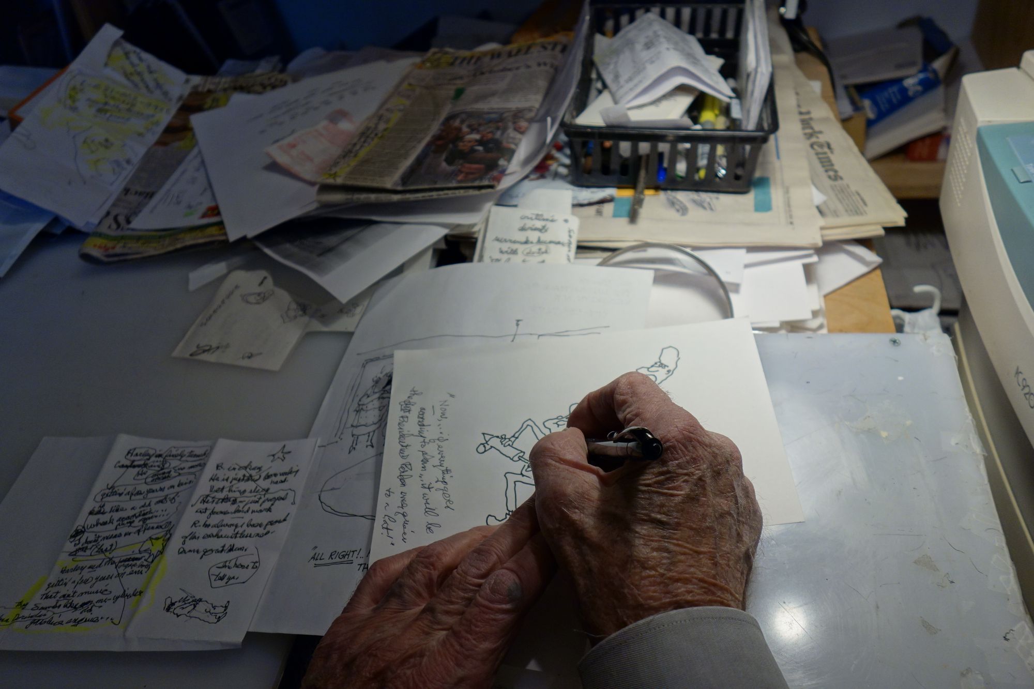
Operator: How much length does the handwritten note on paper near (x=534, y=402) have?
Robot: 269 millimetres
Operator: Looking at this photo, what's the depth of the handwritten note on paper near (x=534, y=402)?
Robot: 533 millimetres
